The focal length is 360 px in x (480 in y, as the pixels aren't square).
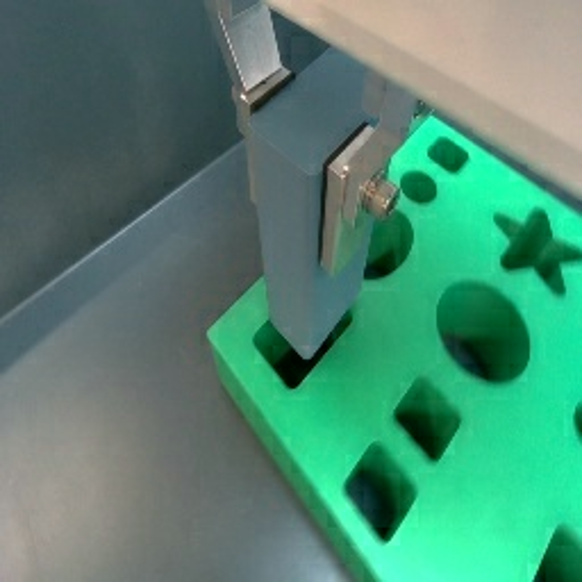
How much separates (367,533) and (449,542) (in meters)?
0.04

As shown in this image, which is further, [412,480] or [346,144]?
[412,480]

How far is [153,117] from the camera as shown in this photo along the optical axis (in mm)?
293

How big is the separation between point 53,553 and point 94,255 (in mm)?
167

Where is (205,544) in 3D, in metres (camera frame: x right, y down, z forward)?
(-0.045, 0.109, 0.201)

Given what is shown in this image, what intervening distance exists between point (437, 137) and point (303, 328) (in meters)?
0.19

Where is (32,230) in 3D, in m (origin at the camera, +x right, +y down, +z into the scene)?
(-0.188, -0.034, 0.263)

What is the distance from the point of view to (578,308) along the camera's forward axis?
0.21m

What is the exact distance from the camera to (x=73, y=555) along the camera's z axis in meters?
0.20

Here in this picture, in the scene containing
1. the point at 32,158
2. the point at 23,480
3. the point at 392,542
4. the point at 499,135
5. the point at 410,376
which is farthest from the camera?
the point at 32,158

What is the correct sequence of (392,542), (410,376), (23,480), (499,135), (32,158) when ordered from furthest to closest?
(32,158) → (23,480) → (410,376) → (392,542) → (499,135)

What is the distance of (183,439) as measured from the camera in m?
0.23

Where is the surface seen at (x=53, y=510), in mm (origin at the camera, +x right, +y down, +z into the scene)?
(-138, 98, 209)

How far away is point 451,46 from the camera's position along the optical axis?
6.7cm

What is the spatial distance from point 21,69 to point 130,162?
84 mm

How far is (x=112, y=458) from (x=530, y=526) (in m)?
0.23

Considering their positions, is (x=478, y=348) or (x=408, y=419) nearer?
(x=408, y=419)

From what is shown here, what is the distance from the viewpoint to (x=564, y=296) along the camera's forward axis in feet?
0.70

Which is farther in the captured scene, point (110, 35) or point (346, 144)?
point (110, 35)

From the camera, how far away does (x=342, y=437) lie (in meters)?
0.18

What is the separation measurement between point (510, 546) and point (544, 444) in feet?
0.15

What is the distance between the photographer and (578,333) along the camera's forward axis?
7.97 inches

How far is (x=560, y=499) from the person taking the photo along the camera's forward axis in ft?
0.54
